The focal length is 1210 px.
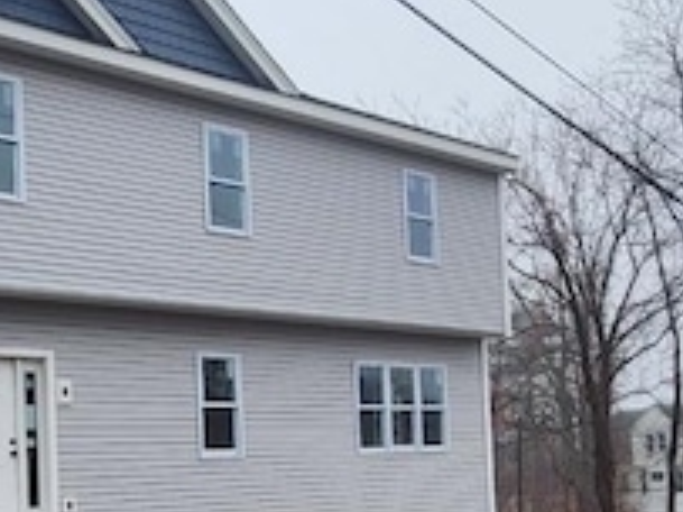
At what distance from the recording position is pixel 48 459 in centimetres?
1285

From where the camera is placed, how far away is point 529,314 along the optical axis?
33.3m

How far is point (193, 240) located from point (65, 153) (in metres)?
2.01

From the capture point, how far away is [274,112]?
1607cm

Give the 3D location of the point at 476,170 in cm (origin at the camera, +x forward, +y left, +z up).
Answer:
(1940, -208, 131)

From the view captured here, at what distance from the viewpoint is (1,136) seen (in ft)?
42.3

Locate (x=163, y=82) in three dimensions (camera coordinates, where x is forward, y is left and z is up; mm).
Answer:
(14533, 2115, 2014)

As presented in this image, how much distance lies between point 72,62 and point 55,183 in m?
1.38

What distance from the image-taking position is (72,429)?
1317cm

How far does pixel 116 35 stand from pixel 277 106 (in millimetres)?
2255

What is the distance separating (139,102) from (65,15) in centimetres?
162

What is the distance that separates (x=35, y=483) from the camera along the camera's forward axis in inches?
505

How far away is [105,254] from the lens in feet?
44.7

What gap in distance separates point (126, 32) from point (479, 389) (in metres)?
7.81

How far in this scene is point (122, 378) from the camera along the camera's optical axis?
1384 centimetres

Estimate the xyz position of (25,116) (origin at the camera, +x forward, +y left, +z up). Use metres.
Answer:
(13.15, 3.41, 1.48)

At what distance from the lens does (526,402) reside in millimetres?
37279

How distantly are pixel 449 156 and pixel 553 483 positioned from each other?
24667 mm
